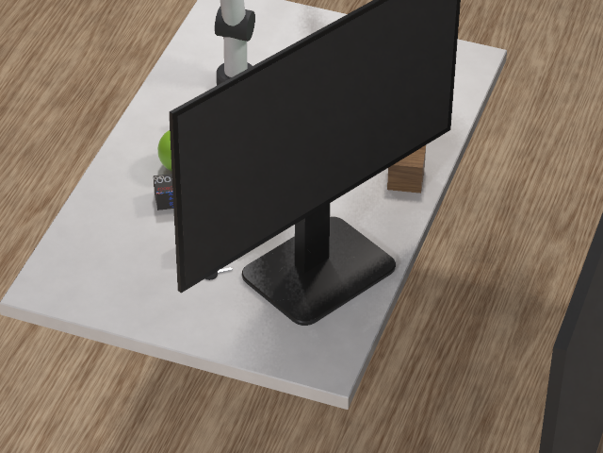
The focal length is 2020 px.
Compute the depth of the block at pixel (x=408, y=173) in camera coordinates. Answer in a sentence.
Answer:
It's roughly 3.48 m from the lens.
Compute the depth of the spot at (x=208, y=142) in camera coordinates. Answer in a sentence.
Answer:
It's roughly 2.97 m from the lens.
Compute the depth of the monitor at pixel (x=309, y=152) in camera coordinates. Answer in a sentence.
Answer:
It's roughly 3.16 m from the lens.
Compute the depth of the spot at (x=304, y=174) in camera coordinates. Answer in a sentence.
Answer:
It's roughly 3.18 m from the lens.
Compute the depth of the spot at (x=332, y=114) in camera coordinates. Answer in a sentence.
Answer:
It's roughly 3.14 m from the lens.
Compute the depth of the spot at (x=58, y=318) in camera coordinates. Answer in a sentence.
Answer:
It's roughly 3.29 m from the lens.
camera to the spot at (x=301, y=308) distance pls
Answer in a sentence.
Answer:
It's 3.29 m away.
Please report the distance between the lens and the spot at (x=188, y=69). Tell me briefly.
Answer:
About 3.75 m.
